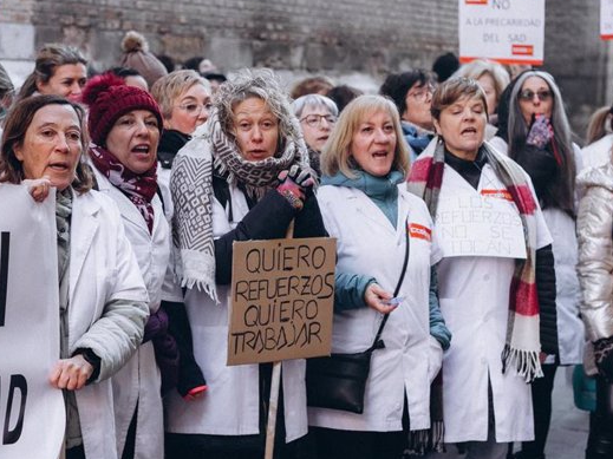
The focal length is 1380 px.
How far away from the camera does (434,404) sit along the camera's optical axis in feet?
20.1

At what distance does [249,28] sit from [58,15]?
3.45m

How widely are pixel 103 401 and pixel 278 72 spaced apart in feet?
39.0

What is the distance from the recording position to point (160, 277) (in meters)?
5.01

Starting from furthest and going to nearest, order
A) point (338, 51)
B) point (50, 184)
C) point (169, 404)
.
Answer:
point (338, 51)
point (169, 404)
point (50, 184)

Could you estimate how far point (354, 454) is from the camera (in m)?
5.74

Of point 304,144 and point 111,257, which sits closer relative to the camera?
point 111,257

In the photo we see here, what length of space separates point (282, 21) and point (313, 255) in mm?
11403

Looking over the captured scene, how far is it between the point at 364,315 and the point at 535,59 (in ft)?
19.2

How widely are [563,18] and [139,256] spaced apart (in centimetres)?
1957

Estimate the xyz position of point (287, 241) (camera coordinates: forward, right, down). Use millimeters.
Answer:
(5211, -71, 44)

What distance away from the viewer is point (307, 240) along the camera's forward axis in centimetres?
530

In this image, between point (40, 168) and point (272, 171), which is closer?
point (40, 168)

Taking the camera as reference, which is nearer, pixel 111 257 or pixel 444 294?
pixel 111 257

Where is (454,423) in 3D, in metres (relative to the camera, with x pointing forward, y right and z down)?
(6.14, 0.65, 0.86)

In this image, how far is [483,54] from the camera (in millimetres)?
11211

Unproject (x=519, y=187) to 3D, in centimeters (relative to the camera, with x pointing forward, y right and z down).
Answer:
(630, 97, -19)

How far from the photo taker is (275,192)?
206 inches

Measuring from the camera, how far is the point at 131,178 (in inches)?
203

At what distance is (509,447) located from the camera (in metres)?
6.48

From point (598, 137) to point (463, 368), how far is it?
3362 mm

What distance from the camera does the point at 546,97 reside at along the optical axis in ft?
25.6

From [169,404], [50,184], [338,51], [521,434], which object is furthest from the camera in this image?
[338,51]
